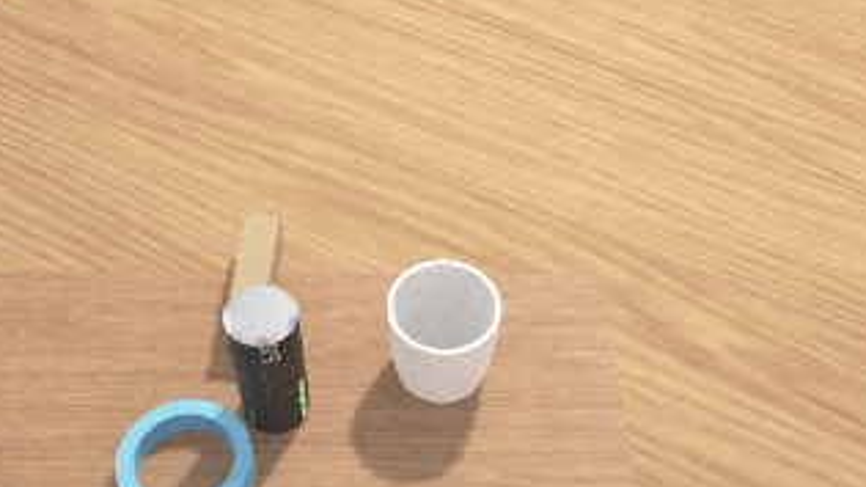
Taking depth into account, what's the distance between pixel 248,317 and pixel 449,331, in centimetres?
21.1
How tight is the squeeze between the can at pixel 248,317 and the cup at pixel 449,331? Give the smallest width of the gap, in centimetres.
6.7
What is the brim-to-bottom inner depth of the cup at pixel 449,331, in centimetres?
8.2
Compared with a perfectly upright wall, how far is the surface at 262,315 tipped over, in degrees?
90
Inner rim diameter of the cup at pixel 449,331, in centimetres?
7.9
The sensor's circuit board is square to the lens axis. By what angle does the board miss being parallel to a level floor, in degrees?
39
